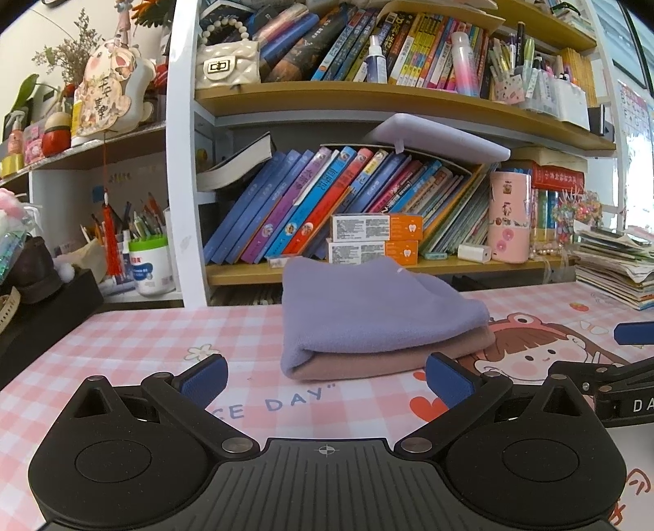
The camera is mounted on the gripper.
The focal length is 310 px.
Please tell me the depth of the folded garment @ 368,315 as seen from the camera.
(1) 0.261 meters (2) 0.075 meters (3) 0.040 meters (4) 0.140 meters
1
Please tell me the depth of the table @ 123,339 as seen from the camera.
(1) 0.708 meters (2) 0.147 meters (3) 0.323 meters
3
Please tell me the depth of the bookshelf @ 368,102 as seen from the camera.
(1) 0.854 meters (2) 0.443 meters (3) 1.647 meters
2
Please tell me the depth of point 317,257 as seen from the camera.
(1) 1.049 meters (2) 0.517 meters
2
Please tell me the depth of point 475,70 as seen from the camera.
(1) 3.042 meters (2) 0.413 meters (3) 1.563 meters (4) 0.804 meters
2
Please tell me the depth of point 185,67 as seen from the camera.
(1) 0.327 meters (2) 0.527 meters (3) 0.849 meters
1
